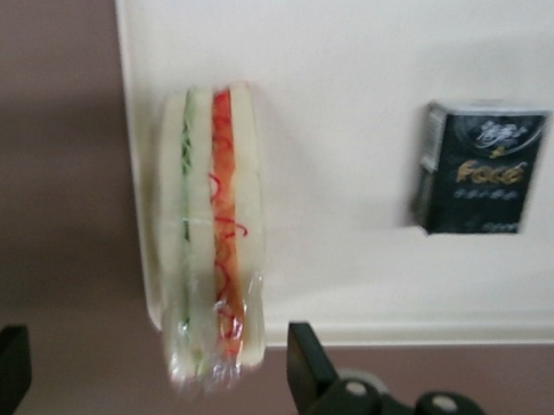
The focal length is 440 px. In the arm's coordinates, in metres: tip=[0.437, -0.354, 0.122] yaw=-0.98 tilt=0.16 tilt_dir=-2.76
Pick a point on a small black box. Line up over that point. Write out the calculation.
Small black box: pixel (481, 182)
Going straight down, the gripper lands at: (190, 280)
Offset right in the image ≈ 0.156 m
Offset up in the image ≈ 0.023 m
Image right, in the arm's axes = (cos(yaw), sin(yaw)) = (cos(-0.98), sin(-0.98)) = (0.557, -0.830)
Image up, in the arm's axes = (-sin(yaw), cos(yaw)) = (0.830, 0.557)
Move = offset right × image right + offset up × image up = 0.156 × (0.557, -0.830) + 0.023 × (0.830, 0.557) = (0.106, -0.117) m
Goal = tip + move = (0.437, -0.354) + (0.106, -0.117) = (0.543, -0.471) m
Distance to move = √(0.106² + (-0.117)²) = 0.158 m
Already lined up (within 0.02 m)? 0.158 ≥ 0.02, so no
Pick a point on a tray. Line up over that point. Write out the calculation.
Tray: pixel (361, 29)
Going straight down, the gripper lands at: (190, 280)
Offset right in the image ≈ 0.090 m
Offset up in the image ≈ 0.103 m
Image right, in the arm's axes = (cos(yaw), sin(yaw)) = (cos(-0.98), sin(-0.98)) = (0.557, -0.830)
Image up, in the arm's axes = (-sin(yaw), cos(yaw)) = (0.830, 0.557)
Move = offset right × image right + offset up × image up = 0.090 × (0.557, -0.830) + 0.103 × (0.830, 0.557) = (0.136, -0.017) m
Goal = tip + move = (0.437, -0.354) + (0.136, -0.017) = (0.573, -0.371) m
Distance to move = √(0.136² + (-0.017)²) = 0.137 m
Already lined up (within 0.02 m)? 0.137 ≥ 0.02, so no
